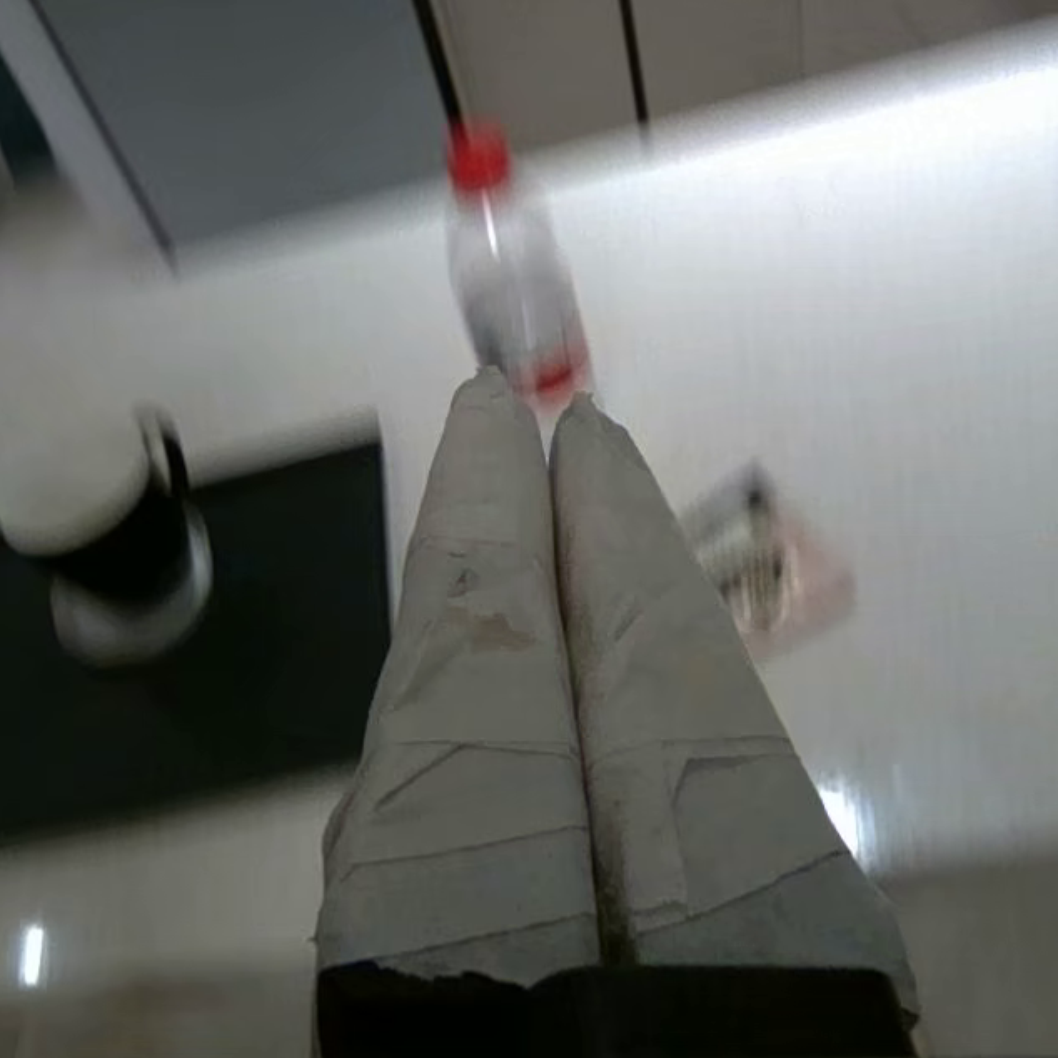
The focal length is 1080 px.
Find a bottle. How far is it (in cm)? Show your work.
Position in the image: (509, 279)
Edge pixels: (452, 285), (558, 250)
Size in the image = √((558 - 452)² + (285 - 250)²) = 112 px
Physical size ≈ 5.7 cm
Depth = focal length × physical size / size in the image = 1080 × 5.7 / 112 = 55.0 cm
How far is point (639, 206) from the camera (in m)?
0.800
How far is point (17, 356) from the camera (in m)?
0.891
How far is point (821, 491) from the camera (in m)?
0.584
